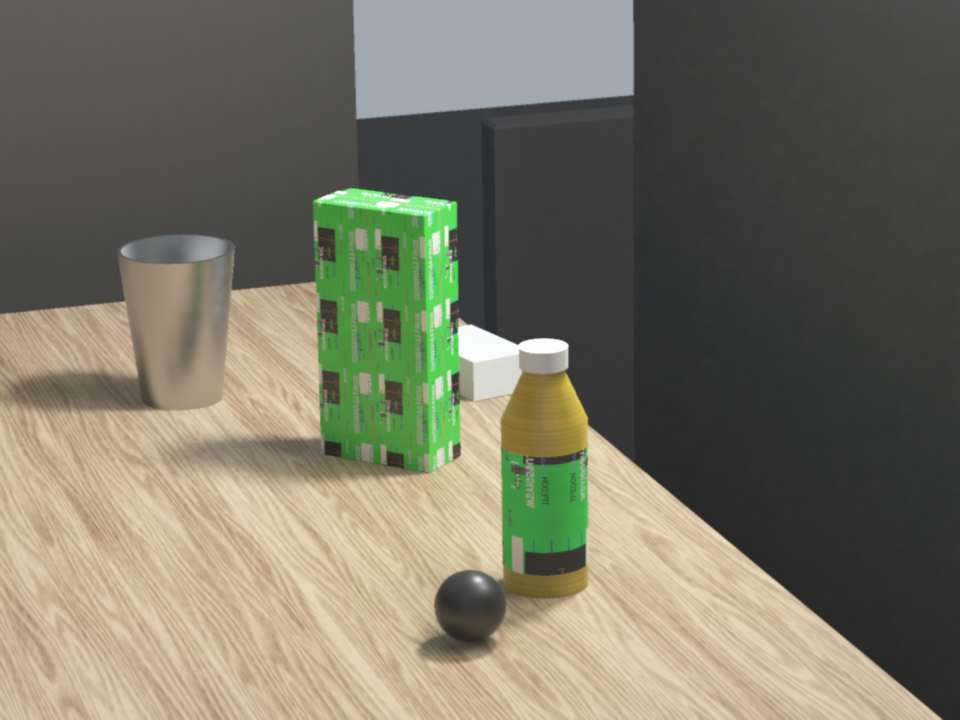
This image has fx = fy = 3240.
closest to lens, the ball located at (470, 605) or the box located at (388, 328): The ball.
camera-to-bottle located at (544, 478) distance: 197 cm.
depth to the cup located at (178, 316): 234 cm.
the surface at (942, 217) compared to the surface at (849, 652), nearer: The surface at (849, 652).
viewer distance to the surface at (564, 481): 197 cm.
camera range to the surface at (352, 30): 284 cm.
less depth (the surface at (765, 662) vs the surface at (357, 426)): The surface at (765, 662).
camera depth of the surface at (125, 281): 235 cm.
